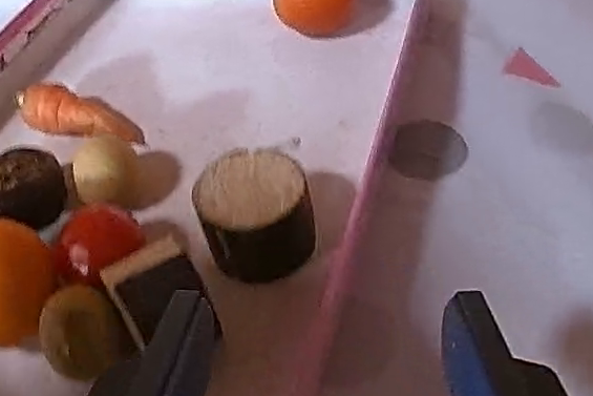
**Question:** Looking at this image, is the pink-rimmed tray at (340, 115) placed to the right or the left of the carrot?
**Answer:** right

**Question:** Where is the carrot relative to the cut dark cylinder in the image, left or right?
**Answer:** left

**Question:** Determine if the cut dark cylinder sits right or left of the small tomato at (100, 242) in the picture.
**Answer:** right

